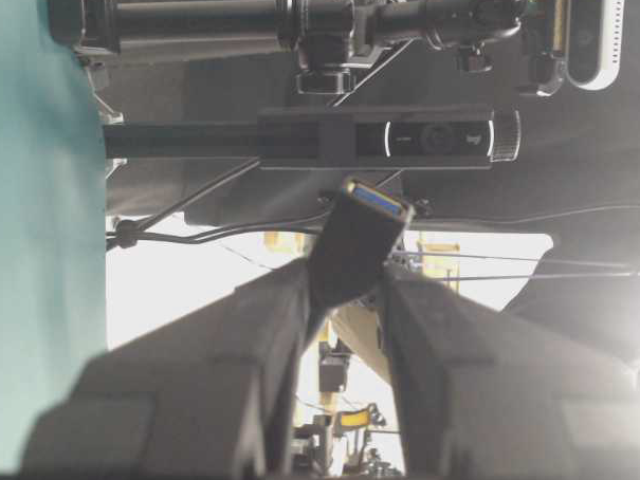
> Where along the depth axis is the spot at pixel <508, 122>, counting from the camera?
The spot at pixel <508, 122> appears at a camera distance of 14.5 inches.
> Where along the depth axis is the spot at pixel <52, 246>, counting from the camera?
The spot at pixel <52, 246> appears at a camera distance of 13.9 inches.
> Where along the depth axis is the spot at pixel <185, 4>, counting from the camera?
The spot at pixel <185, 4> appears at a camera distance of 15.8 inches.
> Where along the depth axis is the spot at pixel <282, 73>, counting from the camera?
The spot at pixel <282, 73> appears at a camera distance of 27.2 inches.
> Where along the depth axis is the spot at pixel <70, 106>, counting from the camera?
The spot at pixel <70, 106> appears at a camera distance of 14.5 inches.
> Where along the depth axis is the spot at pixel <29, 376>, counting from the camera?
The spot at pixel <29, 376> appears at a camera distance of 13.1 inches.
